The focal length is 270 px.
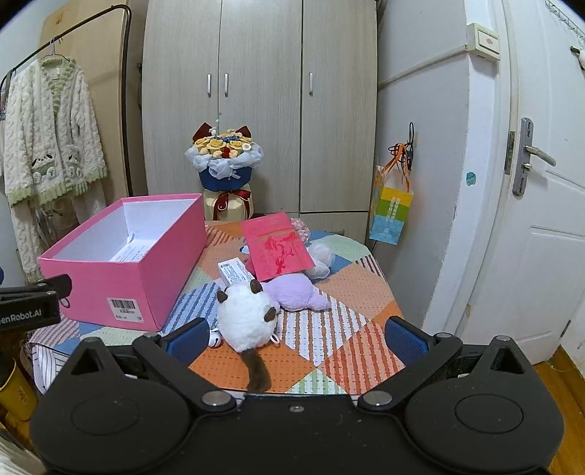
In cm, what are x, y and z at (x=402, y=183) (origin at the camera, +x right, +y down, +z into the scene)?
(35.3, -24.9, 83.9)

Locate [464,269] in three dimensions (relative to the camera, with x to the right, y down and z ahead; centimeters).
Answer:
(49.6, 3.4, 69.2)

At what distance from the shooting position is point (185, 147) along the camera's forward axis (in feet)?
3.384

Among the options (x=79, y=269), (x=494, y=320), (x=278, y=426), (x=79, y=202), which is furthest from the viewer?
(x=79, y=202)

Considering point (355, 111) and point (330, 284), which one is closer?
point (330, 284)

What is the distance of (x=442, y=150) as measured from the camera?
0.655 meters

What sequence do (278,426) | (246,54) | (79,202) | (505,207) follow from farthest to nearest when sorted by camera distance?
(79,202) > (246,54) > (505,207) > (278,426)

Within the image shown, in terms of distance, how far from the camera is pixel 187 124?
0.987 m

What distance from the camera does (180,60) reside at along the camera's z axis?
84.5cm

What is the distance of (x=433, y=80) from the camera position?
62.7cm

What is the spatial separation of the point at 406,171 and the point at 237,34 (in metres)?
0.890

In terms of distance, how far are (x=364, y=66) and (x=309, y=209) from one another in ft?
2.403

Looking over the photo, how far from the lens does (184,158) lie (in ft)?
3.454

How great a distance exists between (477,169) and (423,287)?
40.6 cm

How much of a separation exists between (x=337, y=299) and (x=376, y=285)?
0.087 meters

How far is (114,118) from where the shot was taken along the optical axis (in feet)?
3.209

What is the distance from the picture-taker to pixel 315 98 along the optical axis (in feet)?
3.340

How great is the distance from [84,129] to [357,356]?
136.4 centimetres

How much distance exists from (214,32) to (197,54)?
0.402ft

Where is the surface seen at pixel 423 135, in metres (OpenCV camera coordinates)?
(0.415, -0.400, 0.750)

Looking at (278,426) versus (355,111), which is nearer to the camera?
(278,426)

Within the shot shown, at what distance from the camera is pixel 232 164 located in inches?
33.57

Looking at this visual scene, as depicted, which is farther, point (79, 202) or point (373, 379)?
point (79, 202)
